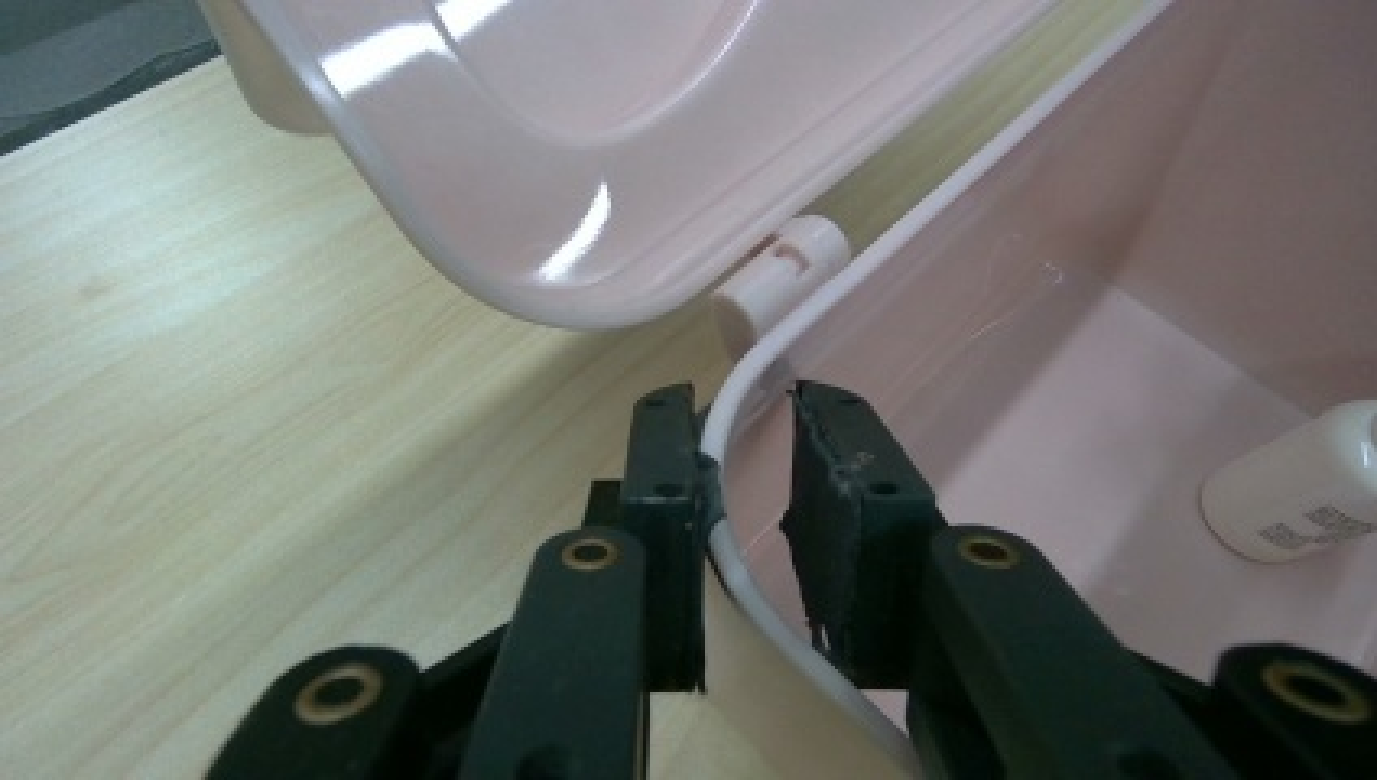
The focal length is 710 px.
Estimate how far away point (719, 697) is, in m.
0.17
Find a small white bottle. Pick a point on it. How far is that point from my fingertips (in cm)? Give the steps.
Where the fingertips would meet: pixel (752, 430), depth ≈ 11.2 cm
Small white bottle: pixel (1287, 502), depth ≈ 19.0 cm
Forward = object depth − fingertip depth = 19.0 − 11.2 = 7.8 cm
Right of the fingertips ≈ 15.3 cm
Down from the fingertips ≈ 2.4 cm
Distance = √(forward² + right² + down²) = √(7.8² + 15.3² + 2.4²) = 17.3 cm
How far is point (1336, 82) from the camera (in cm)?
18.6
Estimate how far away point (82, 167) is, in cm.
27.0
